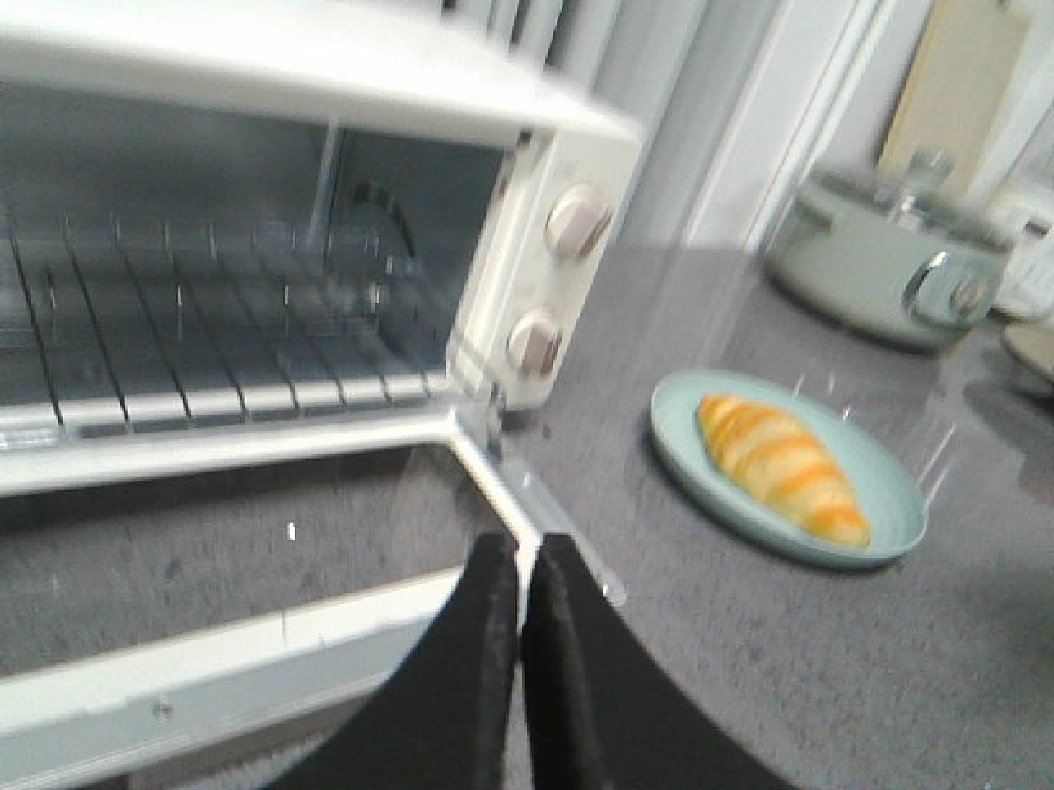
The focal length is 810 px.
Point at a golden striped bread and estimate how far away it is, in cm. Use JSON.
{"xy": [766, 451], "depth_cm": 54.6}
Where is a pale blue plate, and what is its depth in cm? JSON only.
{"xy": [891, 497], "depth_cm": 59.7}
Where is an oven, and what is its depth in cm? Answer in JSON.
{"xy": [308, 229], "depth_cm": 57.4}
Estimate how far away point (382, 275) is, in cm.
54.2
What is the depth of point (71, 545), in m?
0.35
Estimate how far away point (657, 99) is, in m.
0.85
